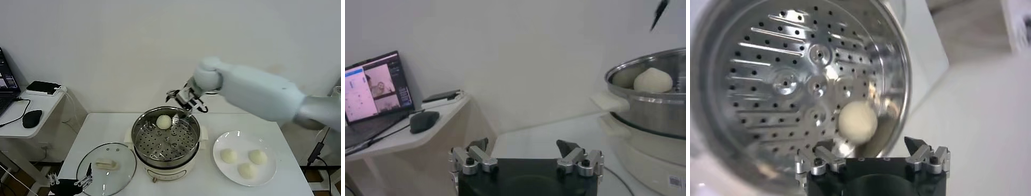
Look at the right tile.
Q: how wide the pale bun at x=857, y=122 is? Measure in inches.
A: 2.7 in
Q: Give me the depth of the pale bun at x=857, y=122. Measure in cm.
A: 30.0 cm
